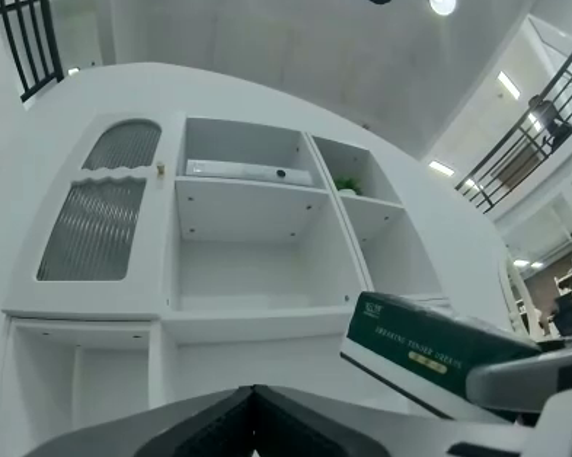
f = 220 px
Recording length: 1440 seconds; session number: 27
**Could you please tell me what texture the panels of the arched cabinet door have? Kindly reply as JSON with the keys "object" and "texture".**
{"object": "arched cabinet door panels", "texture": "vertical ribbing"}

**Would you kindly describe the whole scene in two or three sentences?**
A white cabinet with open compartments and an arched door stands against a white wall, seen from below through a wide-angle lens. A long white object and a small green plant sit on its shelves, and a dark green and white package is near the gripper at the lower right. Dark railings and ceiling lights are visible in the upper part of the view.

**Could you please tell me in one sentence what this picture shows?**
A gripper holds a dark green and white package in front of a mostly empty white shelving unit.

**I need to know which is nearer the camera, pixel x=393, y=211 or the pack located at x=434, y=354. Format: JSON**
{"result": "pack located at x=434, y=354"}

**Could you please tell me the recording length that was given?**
1440 seconds

